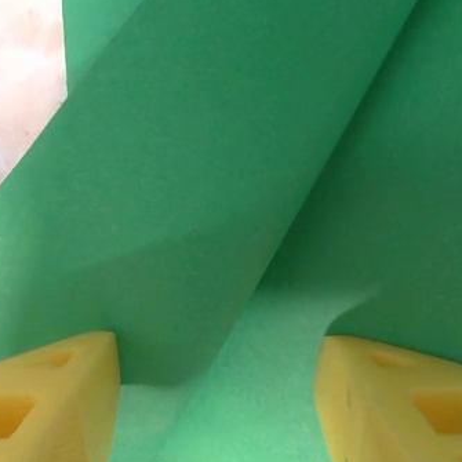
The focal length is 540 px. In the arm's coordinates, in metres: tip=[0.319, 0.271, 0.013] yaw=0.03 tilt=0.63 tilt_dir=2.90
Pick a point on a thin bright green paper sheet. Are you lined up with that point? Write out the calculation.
Thin bright green paper sheet: at (137, 225)
Where the gripper would land if it went straight down: (226, 356)
Gap right in the picture ≈ -0.011 m
Gap up in the picture ≈ 0.025 m
Picture right, in the arm's axes = (cos(yaw), sin(yaw)) = (cos(0.03), sin(0.03)) = (1.000, 0.030)
Picture up, in the arm's axes = (-sin(yaw), cos(yaw)) = (-0.030, 1.000)
Move = gap right × picture right + gap up × picture up = -0.011 × (1.000, 0.030) + 0.025 × (-0.030, 1.000) = (-0.012, 0.025) m
New position = tip + move = (0.319, 0.271) + (-0.012, 0.025) = (0.307, 0.296) m
Length of the move = √((-0.012)² + 0.025²) = 0.028 m
Lined up (within 0.02 m)? 0.028 ≥ 0.02, so no
